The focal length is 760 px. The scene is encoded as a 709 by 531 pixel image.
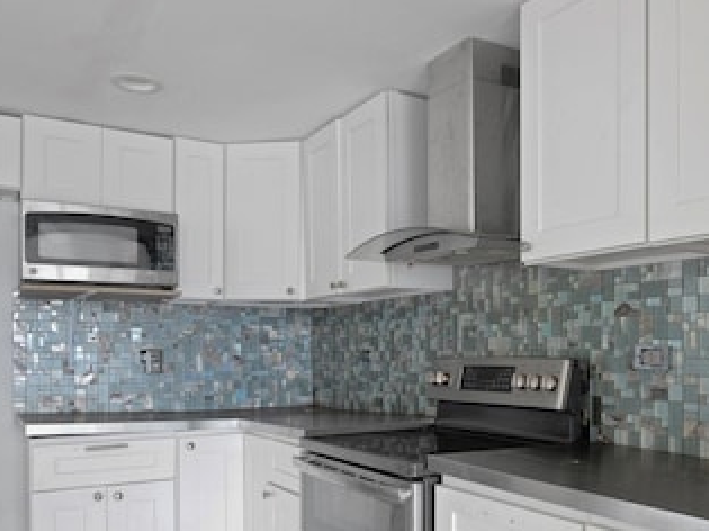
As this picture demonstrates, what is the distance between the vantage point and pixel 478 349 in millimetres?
2766

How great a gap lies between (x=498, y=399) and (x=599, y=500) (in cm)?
113

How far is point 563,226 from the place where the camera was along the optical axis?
6.24ft

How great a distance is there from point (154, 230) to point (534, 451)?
2.03 m

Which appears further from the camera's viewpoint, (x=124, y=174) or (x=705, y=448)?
(x=124, y=174)

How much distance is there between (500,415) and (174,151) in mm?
1963

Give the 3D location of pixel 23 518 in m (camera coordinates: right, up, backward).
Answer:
(-1.45, -1.14, -3.48)

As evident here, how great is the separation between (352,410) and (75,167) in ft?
5.23

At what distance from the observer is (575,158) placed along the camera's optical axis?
188 centimetres

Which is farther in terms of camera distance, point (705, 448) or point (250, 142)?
point (250, 142)

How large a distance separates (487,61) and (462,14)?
205 mm

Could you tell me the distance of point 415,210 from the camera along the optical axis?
9.40 feet

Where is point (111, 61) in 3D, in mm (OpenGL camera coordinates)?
(-782, 656, -2714)

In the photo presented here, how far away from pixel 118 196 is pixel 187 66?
36.2 inches

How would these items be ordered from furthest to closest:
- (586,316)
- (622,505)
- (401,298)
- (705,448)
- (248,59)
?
(401,298) > (248,59) > (586,316) > (705,448) > (622,505)

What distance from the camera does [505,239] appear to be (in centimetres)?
227

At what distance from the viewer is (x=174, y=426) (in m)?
3.16

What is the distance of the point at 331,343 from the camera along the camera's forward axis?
3.93 metres

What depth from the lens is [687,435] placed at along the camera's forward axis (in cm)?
186

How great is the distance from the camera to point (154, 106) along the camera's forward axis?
10.4 feet

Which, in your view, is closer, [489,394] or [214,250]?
[489,394]

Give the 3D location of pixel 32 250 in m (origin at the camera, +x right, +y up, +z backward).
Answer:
(-1.24, 0.04, -3.19)

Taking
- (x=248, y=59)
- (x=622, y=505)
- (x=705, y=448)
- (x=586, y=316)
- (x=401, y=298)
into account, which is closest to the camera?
(x=622, y=505)
